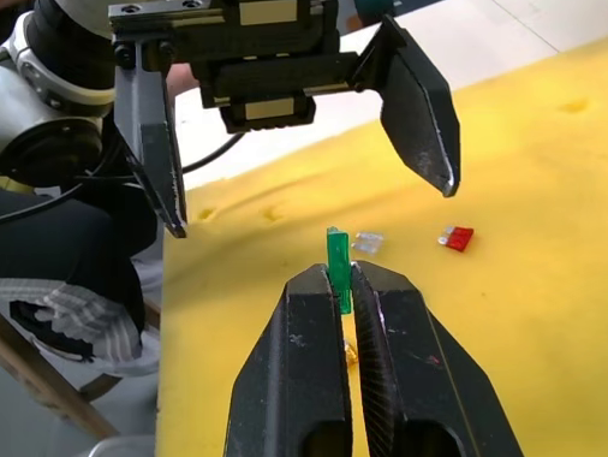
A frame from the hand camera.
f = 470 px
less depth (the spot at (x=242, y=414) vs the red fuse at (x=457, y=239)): The spot at (x=242, y=414)
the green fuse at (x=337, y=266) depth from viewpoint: 9.5 cm
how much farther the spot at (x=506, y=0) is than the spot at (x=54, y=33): 30.8 cm
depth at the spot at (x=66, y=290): 61.5 cm
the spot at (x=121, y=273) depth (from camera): 69.0 cm
